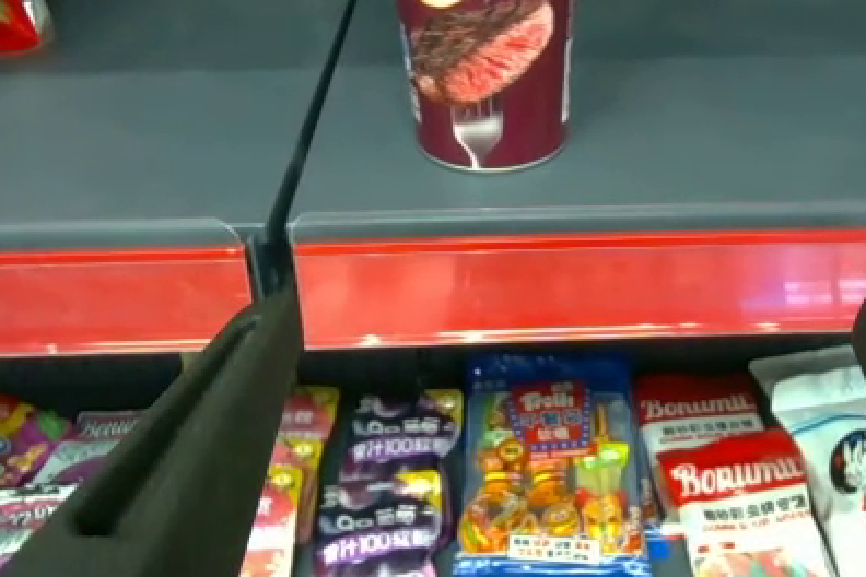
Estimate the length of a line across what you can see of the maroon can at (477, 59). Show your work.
Physical size ≈ 5.9 cm
Edges: (405, 59), (567, 59)
Apparent size = 567 - 405 = 162 px
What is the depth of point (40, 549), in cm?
7.5
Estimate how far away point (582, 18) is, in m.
0.397
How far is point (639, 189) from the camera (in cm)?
27.0
